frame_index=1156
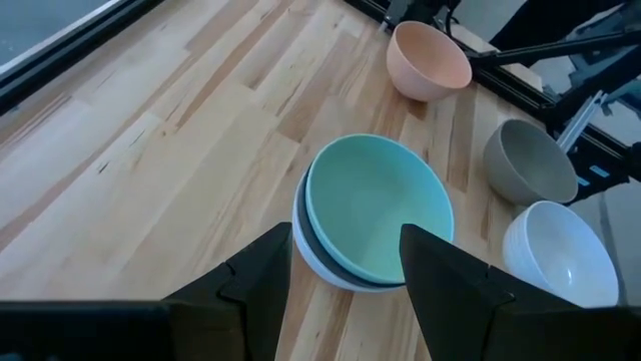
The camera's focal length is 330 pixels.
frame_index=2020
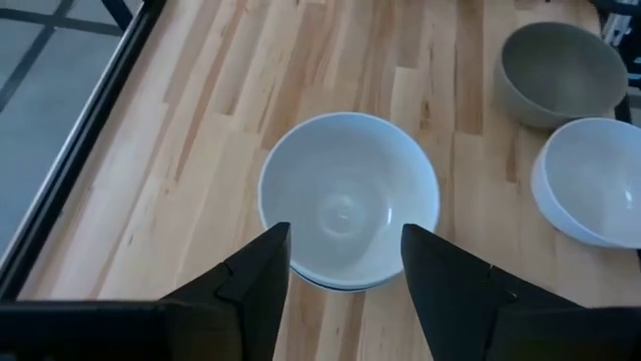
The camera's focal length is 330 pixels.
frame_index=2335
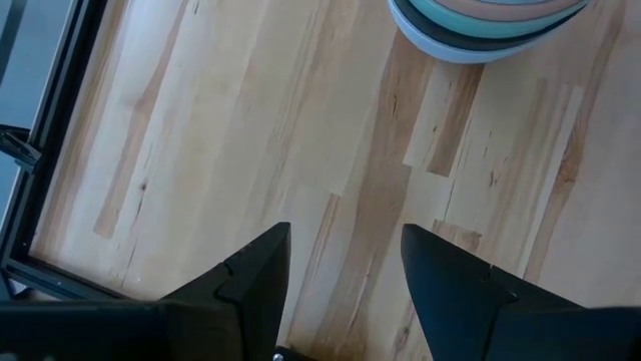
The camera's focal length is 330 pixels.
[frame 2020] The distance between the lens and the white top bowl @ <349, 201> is 34.7 cm.
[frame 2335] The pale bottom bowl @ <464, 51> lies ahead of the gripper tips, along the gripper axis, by 13.8 cm.
